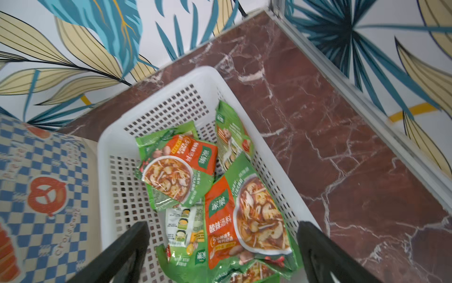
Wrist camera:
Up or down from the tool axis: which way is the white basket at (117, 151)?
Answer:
Down.
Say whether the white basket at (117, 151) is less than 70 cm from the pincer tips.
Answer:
Yes.
